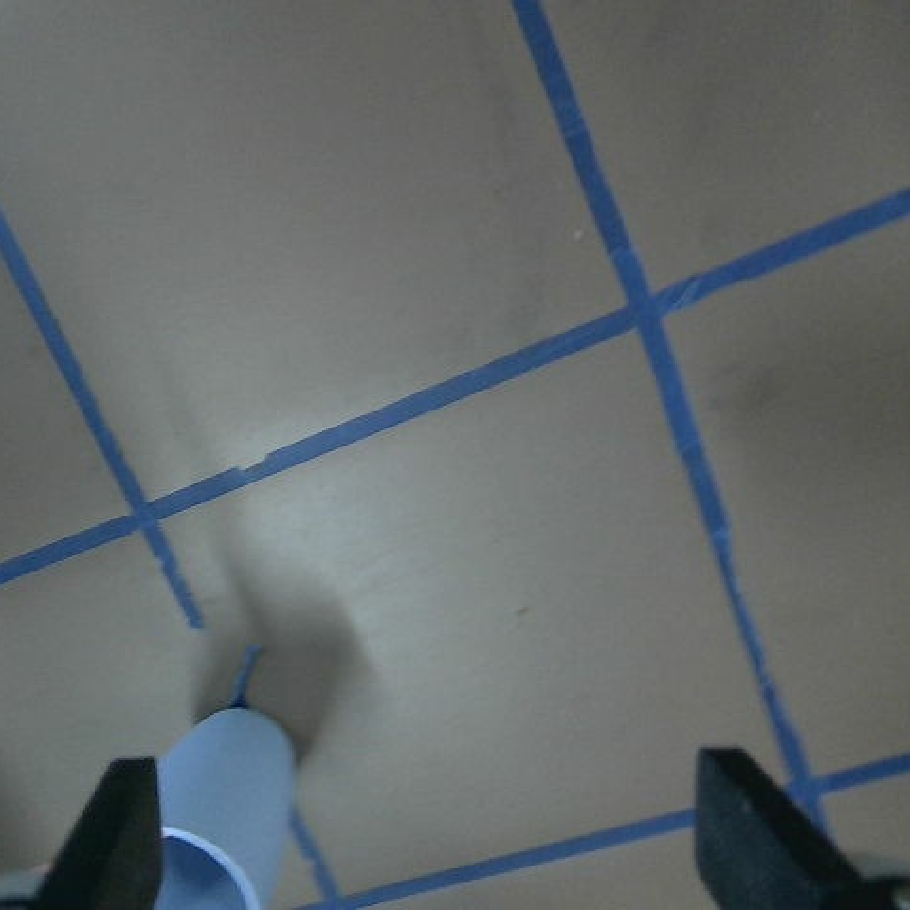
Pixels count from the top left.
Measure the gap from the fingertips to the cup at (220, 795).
9.2 in

